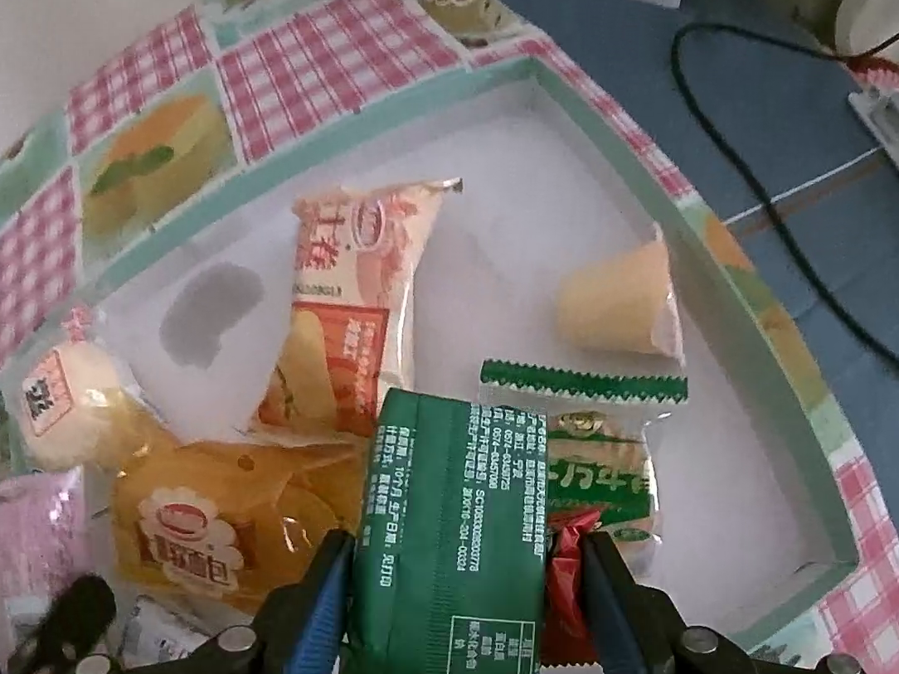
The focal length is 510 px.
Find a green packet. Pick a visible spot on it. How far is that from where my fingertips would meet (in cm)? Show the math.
Where the fingertips would meet: pixel (465, 547), depth ≈ 12.9 cm
Green packet: pixel (445, 618), depth ≈ 9.8 cm
Ahead = object depth - fingertip depth = 9.8 - 12.9 = -3.1 cm
Right of the fingertips ≈ -0.4 cm
Down from the fingertips ≈ 0.6 cm
Distance = √(ahead² + right² + down²) = √((-3.1)² + (-0.4)² + 0.6²) = 3.2 cm
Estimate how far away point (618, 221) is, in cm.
18.2
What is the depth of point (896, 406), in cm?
15.3
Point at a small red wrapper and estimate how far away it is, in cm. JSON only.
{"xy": [566, 643], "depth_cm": 10.2}
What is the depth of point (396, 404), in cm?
11.9
